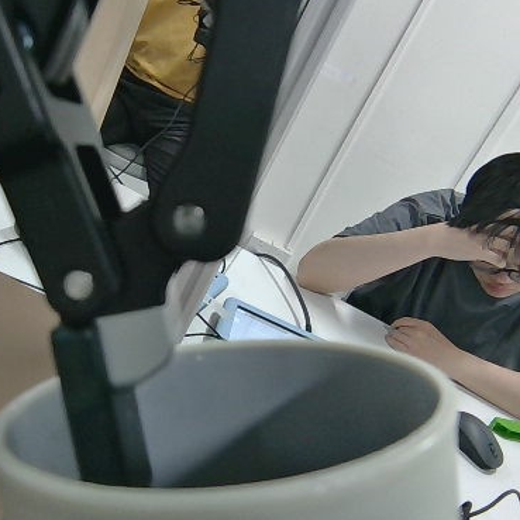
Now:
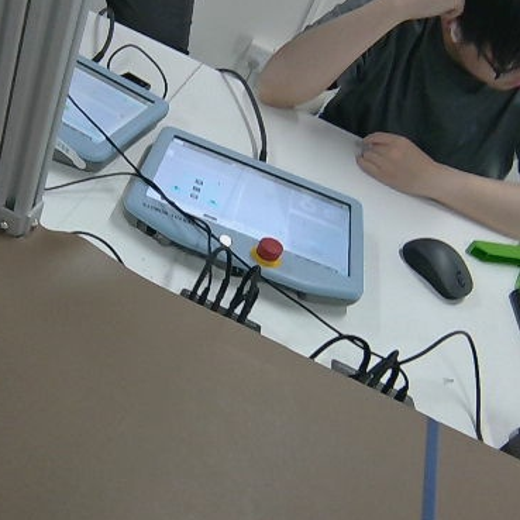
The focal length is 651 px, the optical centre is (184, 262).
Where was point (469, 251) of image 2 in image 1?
[492, 427]
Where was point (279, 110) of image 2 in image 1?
[316, 294]
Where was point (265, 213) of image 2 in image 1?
hidden
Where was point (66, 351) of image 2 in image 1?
hidden
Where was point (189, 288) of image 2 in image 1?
hidden
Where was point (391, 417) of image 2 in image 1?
out of view
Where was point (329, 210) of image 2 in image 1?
hidden
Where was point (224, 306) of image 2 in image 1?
hidden
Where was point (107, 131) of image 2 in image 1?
hidden
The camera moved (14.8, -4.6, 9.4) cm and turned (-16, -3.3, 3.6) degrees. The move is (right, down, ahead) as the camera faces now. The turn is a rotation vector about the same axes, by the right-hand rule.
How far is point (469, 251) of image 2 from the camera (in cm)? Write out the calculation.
Match in image 1: (492, 427)
Lens distortion: small
Without the rotation = (492, 427) rotated by (16, 3.3, -3.6) degrees = (534, 223)
Parallax in x = 534 - 469 = 65 px
Pixels from centre = 534 - 184 = 350 px
Depth = (focal length · move right - pixels from centre · move ahead) / parallax = (651 · 14.8 - 350 · 9.4) / 65 = (9634.8 - 3290) / 65 = 6344.8 / 65 = 97.6 cm
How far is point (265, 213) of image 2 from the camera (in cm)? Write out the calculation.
Match in image 1: hidden, so can't triangulate
Depth ≈ 82.0 cm
